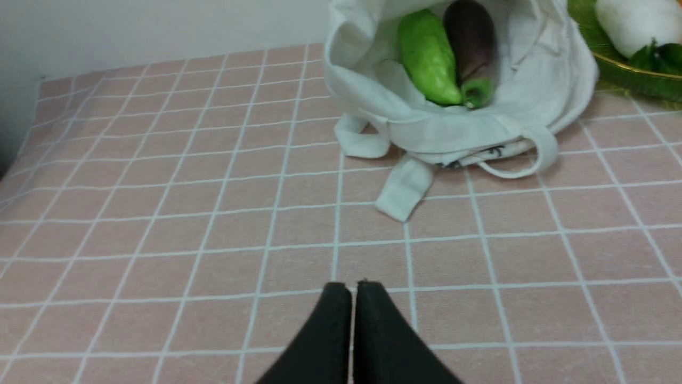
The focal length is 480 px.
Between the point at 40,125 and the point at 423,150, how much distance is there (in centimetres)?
39.4

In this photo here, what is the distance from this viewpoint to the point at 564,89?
14.18 inches

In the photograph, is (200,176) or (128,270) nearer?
(128,270)

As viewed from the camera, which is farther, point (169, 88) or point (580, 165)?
point (169, 88)

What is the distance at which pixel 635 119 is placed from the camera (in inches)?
14.70

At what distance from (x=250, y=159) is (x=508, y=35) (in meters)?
0.253

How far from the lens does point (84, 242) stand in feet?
1.145

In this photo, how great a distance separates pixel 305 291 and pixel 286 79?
0.887 feet

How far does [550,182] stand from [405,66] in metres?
0.163

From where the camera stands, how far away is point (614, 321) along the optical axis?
0.254m

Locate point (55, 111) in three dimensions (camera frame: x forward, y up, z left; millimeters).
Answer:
(503, 90, 300)

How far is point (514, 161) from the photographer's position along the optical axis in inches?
13.85

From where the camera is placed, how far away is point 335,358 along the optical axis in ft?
0.265

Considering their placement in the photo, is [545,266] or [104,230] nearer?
[545,266]

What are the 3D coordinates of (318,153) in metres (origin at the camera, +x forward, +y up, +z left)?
(0.394, 0.037, 0.020)

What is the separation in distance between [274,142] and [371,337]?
1.112 feet

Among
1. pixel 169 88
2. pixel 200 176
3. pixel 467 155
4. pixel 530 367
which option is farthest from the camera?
pixel 169 88

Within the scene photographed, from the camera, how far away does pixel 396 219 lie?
32.6 cm

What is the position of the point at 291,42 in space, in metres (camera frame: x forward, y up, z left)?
(0.547, 0.176, 0.059)

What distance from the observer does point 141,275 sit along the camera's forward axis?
0.318 m

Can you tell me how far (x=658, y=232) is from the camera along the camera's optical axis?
292 millimetres

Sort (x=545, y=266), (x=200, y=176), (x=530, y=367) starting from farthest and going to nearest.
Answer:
(x=200, y=176) > (x=545, y=266) > (x=530, y=367)

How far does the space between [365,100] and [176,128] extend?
0.707 ft
